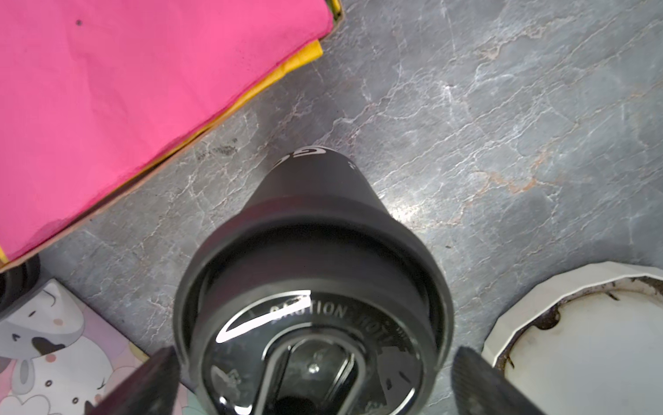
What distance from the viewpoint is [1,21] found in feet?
0.342

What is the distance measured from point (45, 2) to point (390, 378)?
0.562 feet

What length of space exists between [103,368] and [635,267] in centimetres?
38.0

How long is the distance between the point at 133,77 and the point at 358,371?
130 mm

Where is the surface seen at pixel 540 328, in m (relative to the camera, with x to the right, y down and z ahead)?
(0.158, 0.085, 0.241)

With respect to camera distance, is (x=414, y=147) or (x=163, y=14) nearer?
(x=163, y=14)

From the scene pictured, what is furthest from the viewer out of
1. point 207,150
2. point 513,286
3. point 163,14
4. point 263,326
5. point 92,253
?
point 513,286

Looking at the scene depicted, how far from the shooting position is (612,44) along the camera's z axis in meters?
0.169

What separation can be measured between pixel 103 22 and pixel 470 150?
19.4cm

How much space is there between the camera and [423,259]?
0.081m

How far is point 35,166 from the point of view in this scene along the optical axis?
126 millimetres

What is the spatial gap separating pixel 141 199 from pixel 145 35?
4.48 inches

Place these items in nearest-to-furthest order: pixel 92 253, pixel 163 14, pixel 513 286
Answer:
pixel 163 14, pixel 92 253, pixel 513 286

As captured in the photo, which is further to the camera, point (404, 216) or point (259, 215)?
point (404, 216)

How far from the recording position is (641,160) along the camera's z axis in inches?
7.82

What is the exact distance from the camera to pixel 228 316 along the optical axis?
0.238 ft

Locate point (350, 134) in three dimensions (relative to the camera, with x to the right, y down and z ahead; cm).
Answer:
(1.1, -4.2, 18.0)

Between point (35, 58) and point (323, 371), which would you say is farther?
point (35, 58)

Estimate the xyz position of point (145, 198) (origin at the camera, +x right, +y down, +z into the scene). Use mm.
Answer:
(-124, -6, 190)

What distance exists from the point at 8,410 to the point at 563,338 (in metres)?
0.350

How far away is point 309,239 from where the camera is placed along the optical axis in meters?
0.078

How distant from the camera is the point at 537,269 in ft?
0.753

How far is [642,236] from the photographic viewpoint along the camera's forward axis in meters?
0.222
